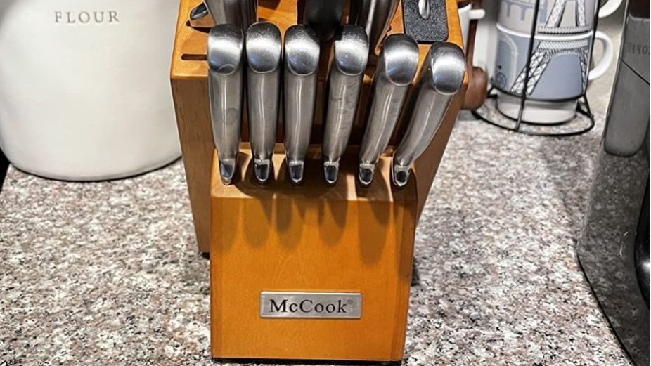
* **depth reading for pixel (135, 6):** 81 centimetres
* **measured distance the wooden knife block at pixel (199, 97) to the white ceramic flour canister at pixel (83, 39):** 18 centimetres
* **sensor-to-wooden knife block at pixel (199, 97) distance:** 66 centimetres
